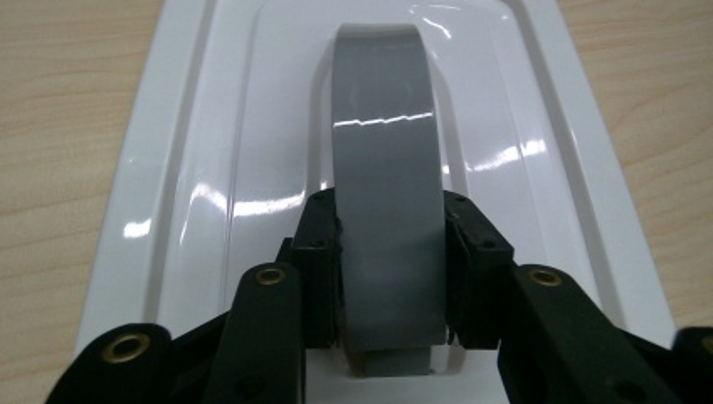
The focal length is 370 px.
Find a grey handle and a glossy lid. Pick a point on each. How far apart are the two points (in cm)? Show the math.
Grey handle: pixel (387, 159), depth ≈ 8.0 cm
Glossy lid: pixel (234, 127), depth ≈ 13.6 cm
Offset across the image ≈ 5.6 cm
Depth offset = 13.6 − 8.0 = 5.6 cm
Straight-line distance = √(offset across the image² + depth offset²) = √(5.6² + 5.6²) = 7.9 cm
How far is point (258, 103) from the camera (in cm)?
14.1
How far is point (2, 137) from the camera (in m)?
0.127
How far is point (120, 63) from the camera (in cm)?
14.2
